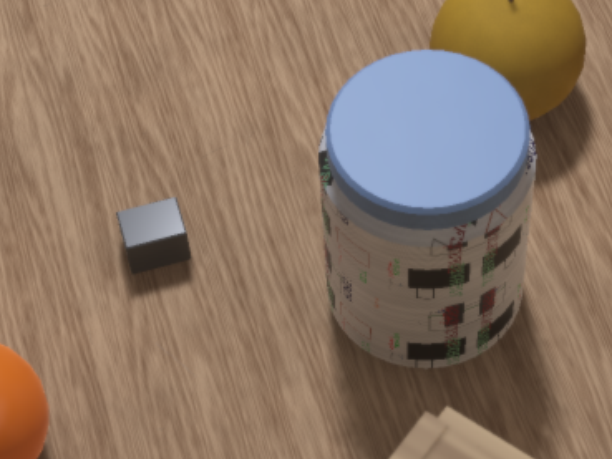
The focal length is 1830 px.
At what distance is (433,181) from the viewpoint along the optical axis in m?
0.724

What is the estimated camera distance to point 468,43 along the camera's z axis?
2.778 ft

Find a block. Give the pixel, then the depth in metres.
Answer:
(153, 236), 0.839 metres

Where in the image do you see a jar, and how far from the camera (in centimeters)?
(427, 207), 71.7 centimeters

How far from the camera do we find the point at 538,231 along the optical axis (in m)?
0.859

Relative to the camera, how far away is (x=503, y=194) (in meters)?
0.728

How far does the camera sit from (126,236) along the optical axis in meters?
0.840

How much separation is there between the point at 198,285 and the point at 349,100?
0.147 m

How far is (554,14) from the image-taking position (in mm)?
848

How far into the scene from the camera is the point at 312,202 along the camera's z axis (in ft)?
2.866

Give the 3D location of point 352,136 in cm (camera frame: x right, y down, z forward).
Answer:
(1.9, -3.7, 73.7)

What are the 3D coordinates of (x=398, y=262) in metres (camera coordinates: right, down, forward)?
(0.038, 0.013, 0.744)

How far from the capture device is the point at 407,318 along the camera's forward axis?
78.1 centimetres
